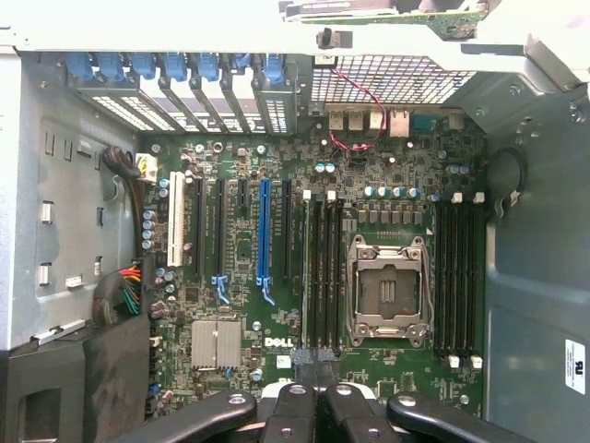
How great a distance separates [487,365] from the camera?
1.091 ft

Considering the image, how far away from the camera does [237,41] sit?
0.636 feet

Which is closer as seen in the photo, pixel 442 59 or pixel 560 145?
pixel 442 59

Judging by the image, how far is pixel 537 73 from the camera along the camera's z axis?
209 mm

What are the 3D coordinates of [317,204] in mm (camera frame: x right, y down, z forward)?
(22, -20, 338)

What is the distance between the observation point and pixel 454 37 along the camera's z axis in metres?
0.32

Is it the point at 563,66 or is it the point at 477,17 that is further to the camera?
the point at 477,17

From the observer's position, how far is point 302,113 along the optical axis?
1.080 feet

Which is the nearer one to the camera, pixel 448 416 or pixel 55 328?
pixel 448 416

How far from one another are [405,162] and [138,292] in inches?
10.69

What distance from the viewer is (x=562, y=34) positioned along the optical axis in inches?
7.76

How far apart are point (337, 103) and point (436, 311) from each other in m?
0.21

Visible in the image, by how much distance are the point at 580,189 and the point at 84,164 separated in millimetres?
339

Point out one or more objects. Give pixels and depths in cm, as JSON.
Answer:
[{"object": "socket", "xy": [387, 291], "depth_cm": 33.8}]

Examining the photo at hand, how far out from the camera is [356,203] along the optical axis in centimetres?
34.3

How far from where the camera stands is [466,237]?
13.41 inches

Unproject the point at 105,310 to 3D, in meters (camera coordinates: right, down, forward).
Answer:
(-0.143, 0.064, 0.272)

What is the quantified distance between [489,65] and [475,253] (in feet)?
0.61
